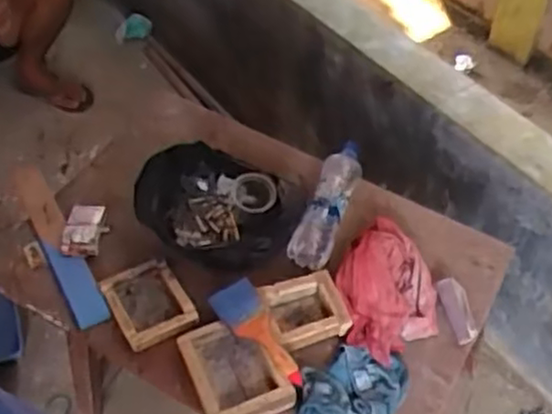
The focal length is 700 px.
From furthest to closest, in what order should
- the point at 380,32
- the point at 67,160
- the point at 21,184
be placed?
the point at 67,160
the point at 380,32
the point at 21,184

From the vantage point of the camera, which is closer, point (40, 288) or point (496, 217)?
point (40, 288)

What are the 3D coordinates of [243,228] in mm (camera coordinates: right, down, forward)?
(-49, 34, 1080)

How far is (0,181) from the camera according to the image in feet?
6.137

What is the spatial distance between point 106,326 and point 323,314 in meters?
0.316

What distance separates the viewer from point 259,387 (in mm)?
958

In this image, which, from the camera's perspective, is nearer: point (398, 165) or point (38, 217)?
point (38, 217)

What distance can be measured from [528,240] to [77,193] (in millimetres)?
807

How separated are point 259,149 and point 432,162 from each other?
383mm

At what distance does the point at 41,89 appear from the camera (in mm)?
1959

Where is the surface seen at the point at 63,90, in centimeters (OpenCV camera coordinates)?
(-58.0, -32.1, 196.3)

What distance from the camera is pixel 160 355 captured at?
995mm

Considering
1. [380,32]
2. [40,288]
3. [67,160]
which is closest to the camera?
[40,288]

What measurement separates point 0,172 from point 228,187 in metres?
1.010

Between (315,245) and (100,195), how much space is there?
0.396 metres

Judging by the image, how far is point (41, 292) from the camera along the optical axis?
1.061 m

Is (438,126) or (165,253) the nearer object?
(165,253)

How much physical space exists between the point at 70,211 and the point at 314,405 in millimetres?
511

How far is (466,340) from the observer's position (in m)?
1.014

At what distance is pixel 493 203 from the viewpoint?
4.166 ft

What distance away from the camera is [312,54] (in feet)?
4.912

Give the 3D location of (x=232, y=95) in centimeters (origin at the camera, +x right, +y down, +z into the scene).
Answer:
(-11.7, -30.2, 190.9)

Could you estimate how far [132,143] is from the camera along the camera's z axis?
1282mm
